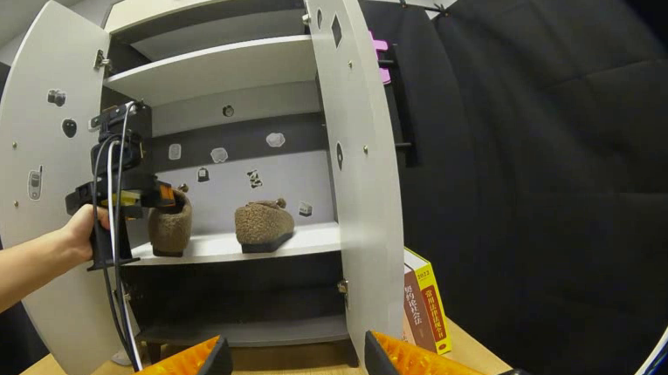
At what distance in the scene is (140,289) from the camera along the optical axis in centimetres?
49.4

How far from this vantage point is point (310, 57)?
0.581 metres

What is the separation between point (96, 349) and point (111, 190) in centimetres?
39.0

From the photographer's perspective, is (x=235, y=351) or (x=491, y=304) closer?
(x=235, y=351)

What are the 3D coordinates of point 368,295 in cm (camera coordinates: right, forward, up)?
(4.2, 29.0, -13.6)

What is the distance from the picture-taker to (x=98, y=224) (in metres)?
0.254

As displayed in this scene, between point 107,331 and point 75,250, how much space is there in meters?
0.286

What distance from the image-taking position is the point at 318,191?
75.8cm

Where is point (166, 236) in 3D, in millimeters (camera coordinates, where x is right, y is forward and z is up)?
(-288, 410, -95)

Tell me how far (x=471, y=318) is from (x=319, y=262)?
75.5 cm

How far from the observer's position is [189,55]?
45.2 centimetres

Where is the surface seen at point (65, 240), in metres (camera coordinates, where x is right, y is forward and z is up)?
(-0.338, 0.222, -0.070)

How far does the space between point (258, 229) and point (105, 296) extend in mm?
373

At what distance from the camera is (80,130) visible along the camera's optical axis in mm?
354

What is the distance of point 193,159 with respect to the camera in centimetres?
70.8

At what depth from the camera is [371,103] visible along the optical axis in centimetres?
21.3

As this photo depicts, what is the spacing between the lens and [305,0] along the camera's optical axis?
1.574 feet

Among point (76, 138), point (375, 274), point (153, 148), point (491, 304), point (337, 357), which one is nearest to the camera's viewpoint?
point (375, 274)

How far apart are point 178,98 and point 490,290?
129.6cm

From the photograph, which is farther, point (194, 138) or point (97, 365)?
point (194, 138)

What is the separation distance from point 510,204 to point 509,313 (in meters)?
0.455

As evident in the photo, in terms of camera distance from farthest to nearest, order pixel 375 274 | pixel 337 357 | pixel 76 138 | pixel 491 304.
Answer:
pixel 491 304, pixel 337 357, pixel 76 138, pixel 375 274

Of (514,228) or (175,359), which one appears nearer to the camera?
(175,359)
